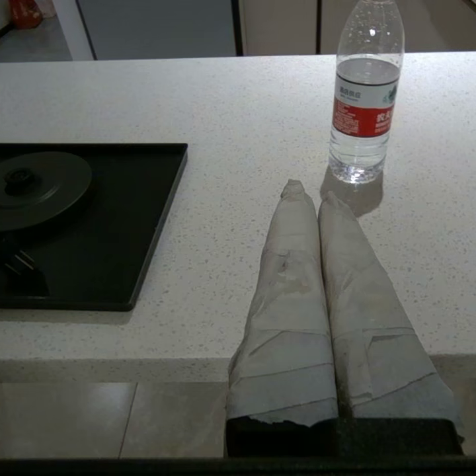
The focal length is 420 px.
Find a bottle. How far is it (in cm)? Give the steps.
Location: (370, 53)
Opposite edges: (335, 85), (395, 95)
Span in pixels = √((395 − 335)² + (95 − 85)²) = 61 px
Actual span ≈ 5.8 cm
Depth = focal length × actual span ÷ span in pixels = 420 × 5.8 ÷ 61 = 39.9 cm
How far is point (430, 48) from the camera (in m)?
1.38
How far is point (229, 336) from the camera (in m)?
0.33
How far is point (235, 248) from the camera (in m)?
0.40
